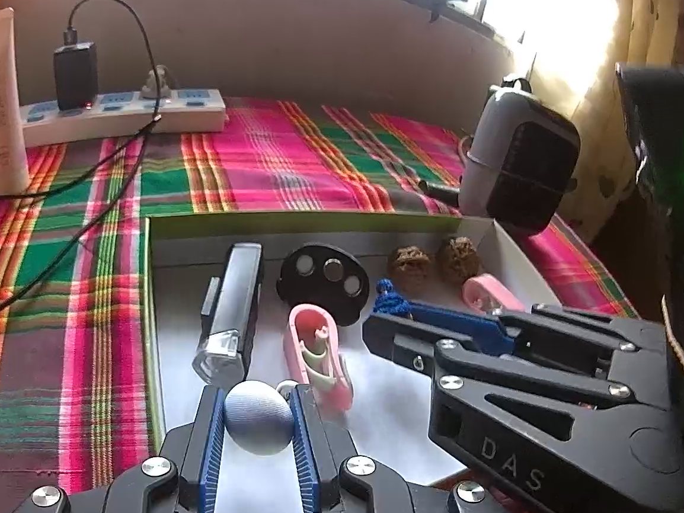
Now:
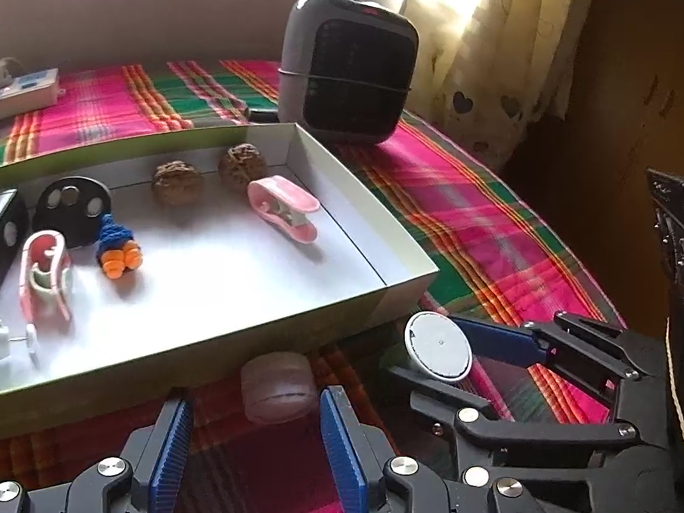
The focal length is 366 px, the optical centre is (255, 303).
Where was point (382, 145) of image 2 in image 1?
[533, 238]
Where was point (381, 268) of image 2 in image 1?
hidden
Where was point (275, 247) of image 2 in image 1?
hidden
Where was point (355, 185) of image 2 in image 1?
[548, 297]
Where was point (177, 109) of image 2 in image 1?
[358, 168]
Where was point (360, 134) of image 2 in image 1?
[522, 228]
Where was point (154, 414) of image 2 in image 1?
hidden
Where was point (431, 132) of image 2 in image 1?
[557, 220]
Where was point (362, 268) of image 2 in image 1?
hidden
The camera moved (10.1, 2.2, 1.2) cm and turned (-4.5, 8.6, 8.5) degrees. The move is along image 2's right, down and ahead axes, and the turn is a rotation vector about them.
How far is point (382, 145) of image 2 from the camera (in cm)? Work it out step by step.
In image 1: (533, 238)
Lens distortion: too large to triangulate
Depth ≈ 31.8 cm
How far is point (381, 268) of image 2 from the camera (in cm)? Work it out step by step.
In image 1: hidden, so can't triangulate
Depth ≈ 19.4 cm
